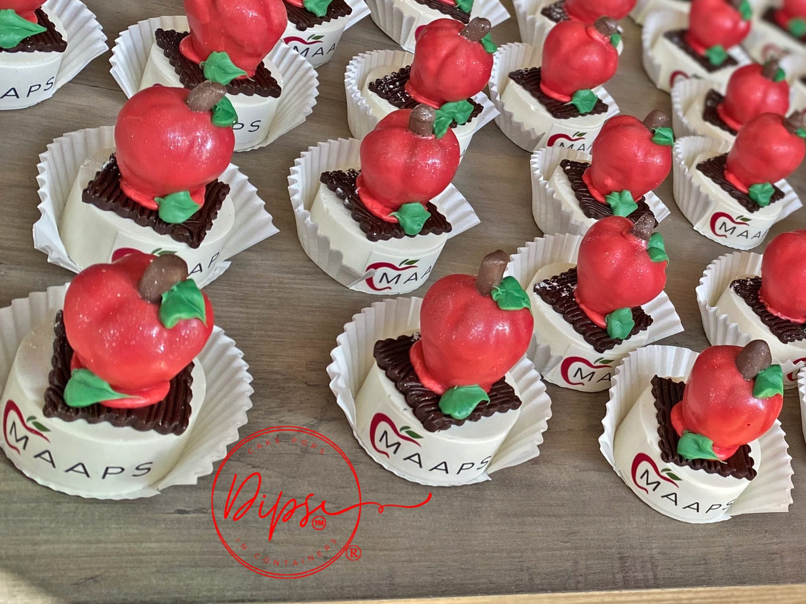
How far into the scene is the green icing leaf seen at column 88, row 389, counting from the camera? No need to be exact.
361 mm
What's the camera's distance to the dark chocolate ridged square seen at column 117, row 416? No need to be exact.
367 mm
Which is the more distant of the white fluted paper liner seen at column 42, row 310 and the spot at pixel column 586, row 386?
the spot at pixel column 586, row 386
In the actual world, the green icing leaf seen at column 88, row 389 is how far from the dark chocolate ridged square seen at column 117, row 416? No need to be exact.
11 mm
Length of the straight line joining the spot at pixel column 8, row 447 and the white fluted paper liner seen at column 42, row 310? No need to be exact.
37 mm
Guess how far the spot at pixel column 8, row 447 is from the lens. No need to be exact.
373 mm
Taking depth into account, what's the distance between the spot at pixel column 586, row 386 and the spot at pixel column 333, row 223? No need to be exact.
93 mm
